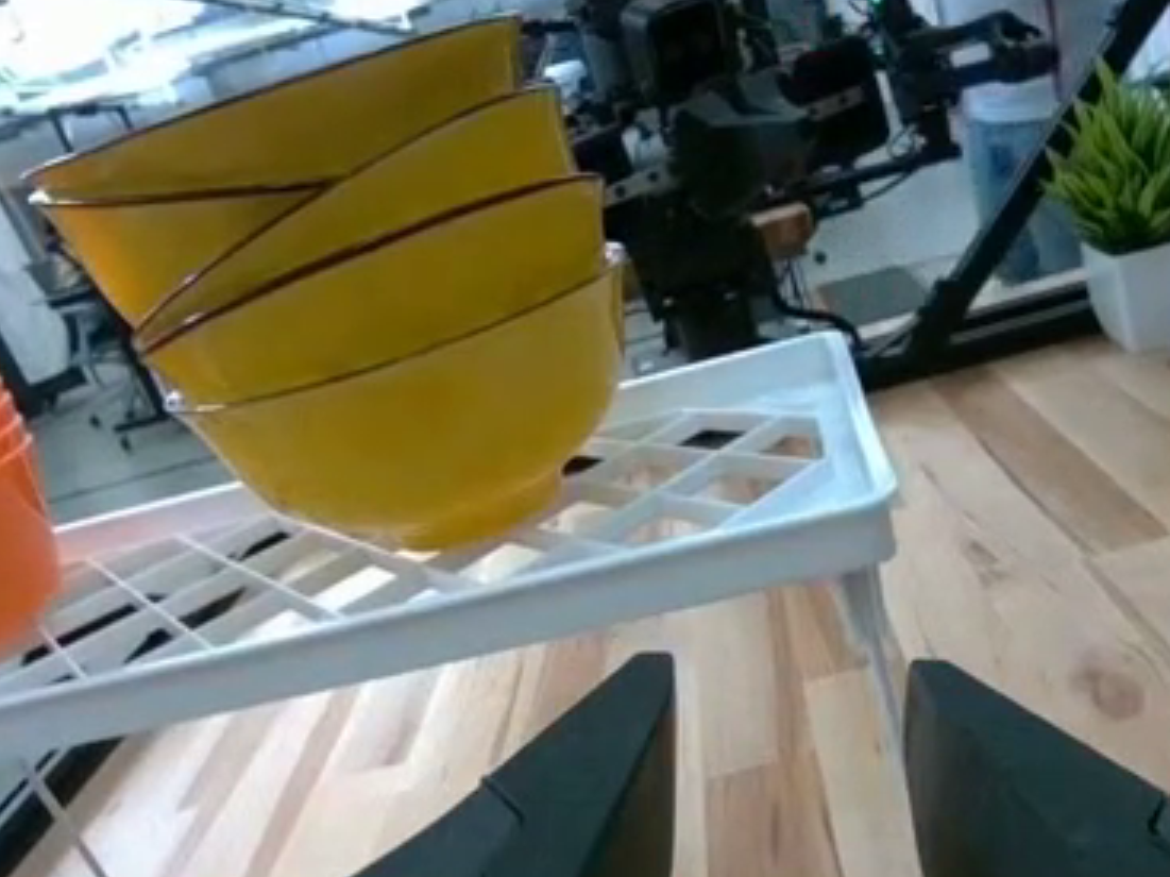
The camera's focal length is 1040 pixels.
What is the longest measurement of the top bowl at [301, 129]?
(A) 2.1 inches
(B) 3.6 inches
(B) 3.6 inches
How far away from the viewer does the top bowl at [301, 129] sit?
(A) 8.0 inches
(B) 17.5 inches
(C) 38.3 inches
(A) 8.0 inches
